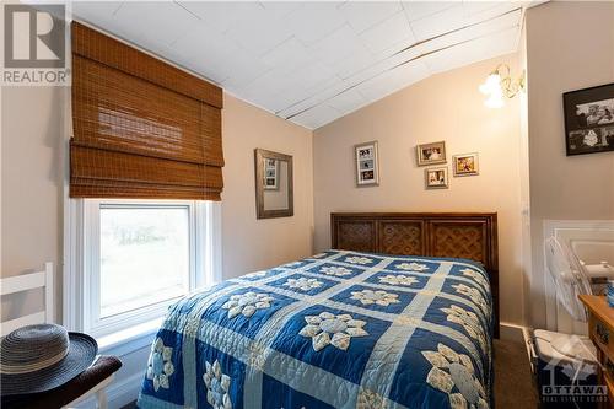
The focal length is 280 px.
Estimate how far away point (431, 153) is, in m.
2.785
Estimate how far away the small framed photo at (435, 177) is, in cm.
276.4
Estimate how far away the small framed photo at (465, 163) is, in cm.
263.5
